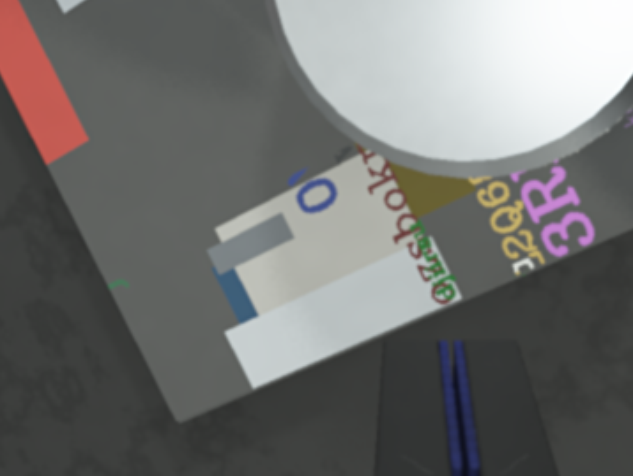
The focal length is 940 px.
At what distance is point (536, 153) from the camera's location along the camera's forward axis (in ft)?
0.58

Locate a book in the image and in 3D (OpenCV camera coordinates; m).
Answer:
(319,225), at (0.001, -0.003, 0.234)

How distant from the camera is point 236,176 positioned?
0.24 metres

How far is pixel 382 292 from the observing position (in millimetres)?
232

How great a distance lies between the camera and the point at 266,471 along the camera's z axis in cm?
26.8

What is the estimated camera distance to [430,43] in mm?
179

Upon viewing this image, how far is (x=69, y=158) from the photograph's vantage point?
256 millimetres

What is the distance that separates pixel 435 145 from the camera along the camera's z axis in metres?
0.18

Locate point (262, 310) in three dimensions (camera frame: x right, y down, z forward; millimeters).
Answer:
(-14, 18, 245)

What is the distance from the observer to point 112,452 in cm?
28.6
